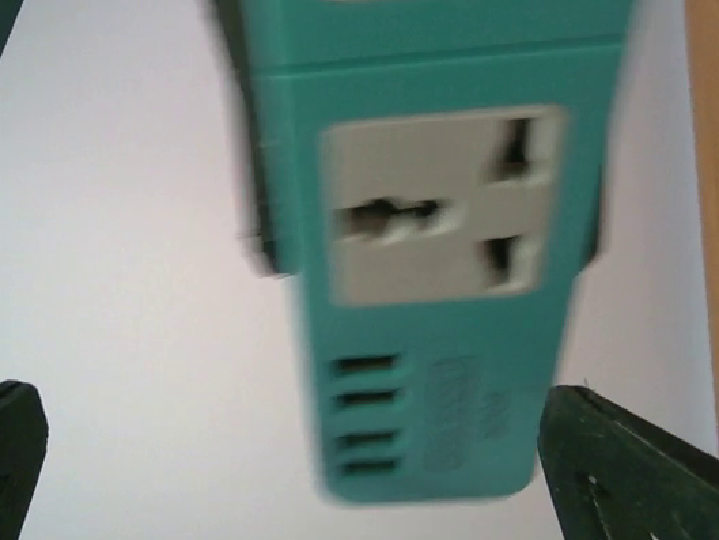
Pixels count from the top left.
[INFO] the teal power strip at [445, 216] sideways correction: Right by 0.025 meters
[INFO] the teal power strip at [445, 216] distance along gripper axis: 0.009 meters
